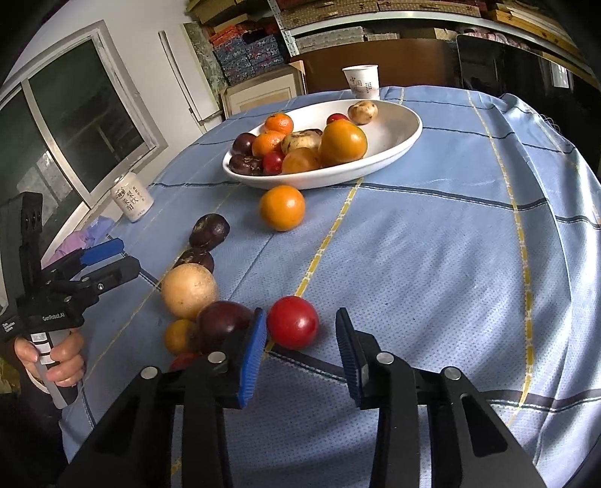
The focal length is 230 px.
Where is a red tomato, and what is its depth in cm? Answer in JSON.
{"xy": [293, 322], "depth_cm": 11.7}
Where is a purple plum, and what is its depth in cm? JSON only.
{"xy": [223, 322], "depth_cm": 11.9}
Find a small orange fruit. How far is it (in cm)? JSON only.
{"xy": [179, 336], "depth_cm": 13.6}
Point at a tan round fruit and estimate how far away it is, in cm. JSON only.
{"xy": [188, 290], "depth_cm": 14.7}
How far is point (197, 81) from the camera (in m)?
1.134
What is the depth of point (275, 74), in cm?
106.7
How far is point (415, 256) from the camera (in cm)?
14.7
